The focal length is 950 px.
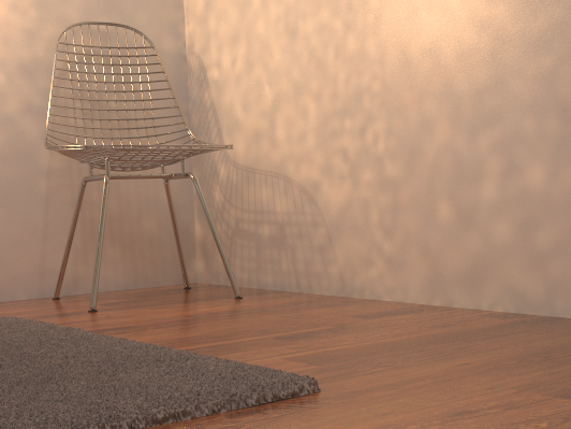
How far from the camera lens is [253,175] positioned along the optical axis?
3189 mm

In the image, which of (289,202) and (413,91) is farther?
(289,202)

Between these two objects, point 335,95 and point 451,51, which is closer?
point 451,51

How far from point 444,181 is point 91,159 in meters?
1.08

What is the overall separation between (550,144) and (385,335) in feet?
2.02

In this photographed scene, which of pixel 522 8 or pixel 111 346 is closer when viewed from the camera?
pixel 111 346

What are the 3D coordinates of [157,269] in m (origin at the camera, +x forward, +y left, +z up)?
(3.41, 0.46, -0.20)

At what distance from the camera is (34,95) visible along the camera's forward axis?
3159 millimetres

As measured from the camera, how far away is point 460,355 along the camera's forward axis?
1732mm

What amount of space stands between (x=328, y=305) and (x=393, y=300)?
0.19 metres

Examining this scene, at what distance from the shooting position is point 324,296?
287 cm

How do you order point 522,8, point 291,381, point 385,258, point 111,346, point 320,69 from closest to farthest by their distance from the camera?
point 291,381
point 111,346
point 522,8
point 385,258
point 320,69

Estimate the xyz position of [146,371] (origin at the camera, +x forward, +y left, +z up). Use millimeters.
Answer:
(1591, 234, -264)

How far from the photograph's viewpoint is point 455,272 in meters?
2.46

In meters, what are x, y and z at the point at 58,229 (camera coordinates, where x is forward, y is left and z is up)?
(3.20, 0.75, -0.05)

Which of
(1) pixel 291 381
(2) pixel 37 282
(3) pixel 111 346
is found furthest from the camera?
(2) pixel 37 282

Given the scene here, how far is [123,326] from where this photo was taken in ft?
7.70

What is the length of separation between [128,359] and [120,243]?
5.38 feet

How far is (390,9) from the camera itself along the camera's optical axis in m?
2.63

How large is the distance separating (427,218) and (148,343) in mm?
948

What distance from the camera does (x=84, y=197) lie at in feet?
10.7

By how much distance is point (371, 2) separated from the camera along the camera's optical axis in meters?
2.69

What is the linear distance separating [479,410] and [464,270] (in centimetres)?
117
